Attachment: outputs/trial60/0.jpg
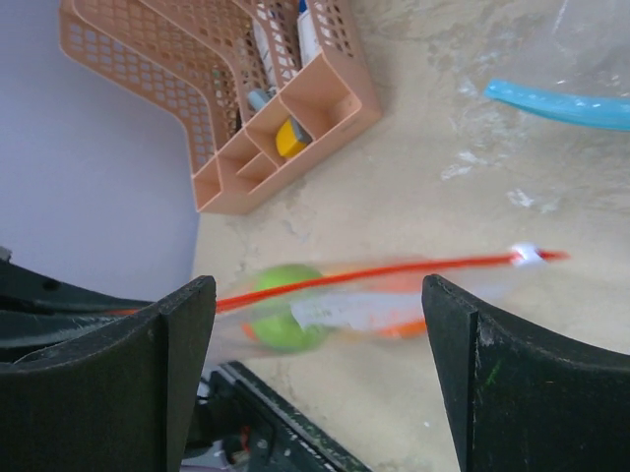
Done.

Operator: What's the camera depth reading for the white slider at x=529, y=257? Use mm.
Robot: 358mm
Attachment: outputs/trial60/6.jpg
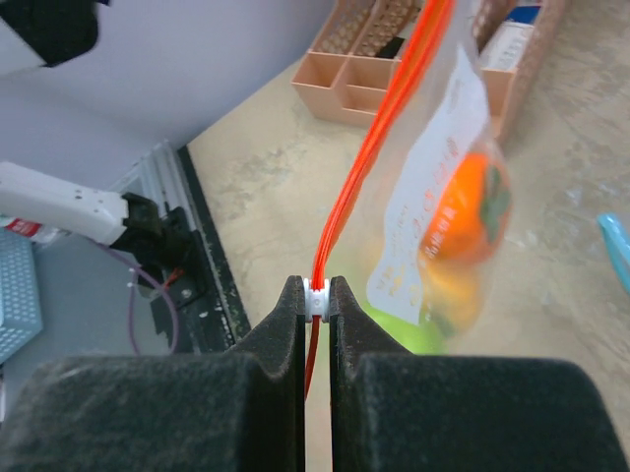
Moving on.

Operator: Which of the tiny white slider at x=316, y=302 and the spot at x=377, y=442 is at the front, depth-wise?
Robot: the spot at x=377, y=442
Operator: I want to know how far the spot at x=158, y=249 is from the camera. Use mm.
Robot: 612mm
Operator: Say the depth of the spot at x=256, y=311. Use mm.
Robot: 593mm
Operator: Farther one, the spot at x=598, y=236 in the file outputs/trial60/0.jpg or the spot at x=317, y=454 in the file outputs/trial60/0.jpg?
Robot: the spot at x=317, y=454 in the file outputs/trial60/0.jpg
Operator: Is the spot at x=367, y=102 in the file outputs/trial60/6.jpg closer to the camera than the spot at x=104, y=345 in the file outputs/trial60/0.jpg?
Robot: no
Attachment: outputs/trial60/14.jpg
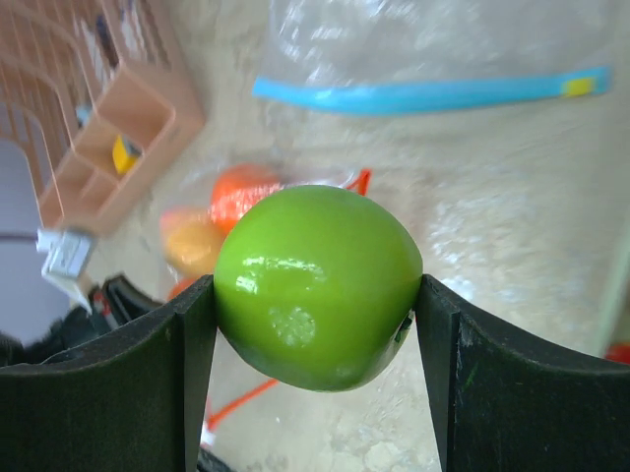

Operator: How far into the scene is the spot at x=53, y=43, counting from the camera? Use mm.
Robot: 641mm
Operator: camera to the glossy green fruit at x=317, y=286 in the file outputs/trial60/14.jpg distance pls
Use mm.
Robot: 114mm
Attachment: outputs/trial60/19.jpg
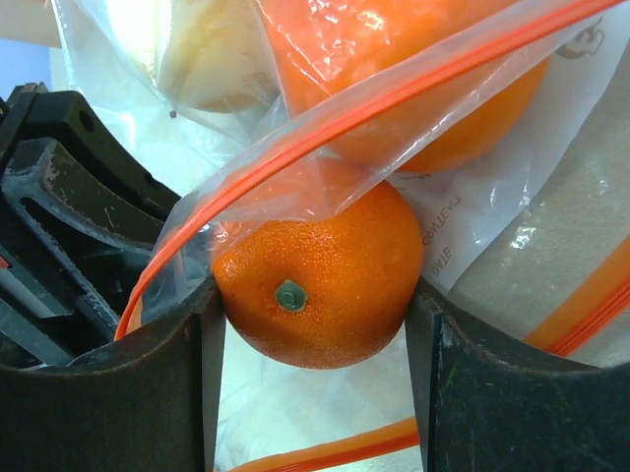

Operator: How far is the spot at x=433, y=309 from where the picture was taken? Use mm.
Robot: 106mm
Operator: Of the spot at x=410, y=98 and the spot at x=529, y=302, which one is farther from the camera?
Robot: the spot at x=529, y=302
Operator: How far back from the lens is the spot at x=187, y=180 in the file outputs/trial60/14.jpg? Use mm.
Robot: 511mm
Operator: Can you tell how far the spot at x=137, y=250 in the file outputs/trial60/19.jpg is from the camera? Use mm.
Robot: 130mm
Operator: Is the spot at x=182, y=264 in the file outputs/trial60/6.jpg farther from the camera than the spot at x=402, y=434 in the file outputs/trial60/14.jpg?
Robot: yes
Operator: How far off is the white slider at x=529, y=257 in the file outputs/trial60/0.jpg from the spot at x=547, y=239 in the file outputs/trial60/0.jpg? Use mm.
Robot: 23mm
